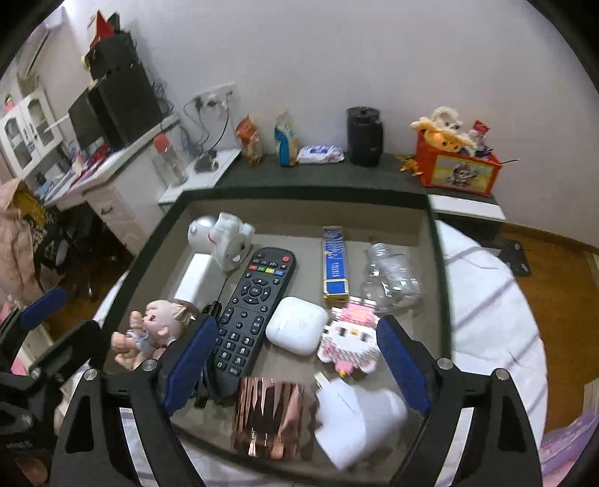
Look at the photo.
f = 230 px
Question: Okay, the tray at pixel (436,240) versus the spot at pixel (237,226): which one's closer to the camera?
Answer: The tray at pixel (436,240)

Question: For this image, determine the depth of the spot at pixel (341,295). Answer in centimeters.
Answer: 18.5 cm

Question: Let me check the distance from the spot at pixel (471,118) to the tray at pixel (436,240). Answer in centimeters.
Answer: 98.0 cm

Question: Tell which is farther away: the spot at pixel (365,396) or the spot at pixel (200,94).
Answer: The spot at pixel (200,94)

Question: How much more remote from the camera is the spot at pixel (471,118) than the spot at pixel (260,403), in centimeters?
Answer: 51.3 cm

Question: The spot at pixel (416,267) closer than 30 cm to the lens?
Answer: Yep

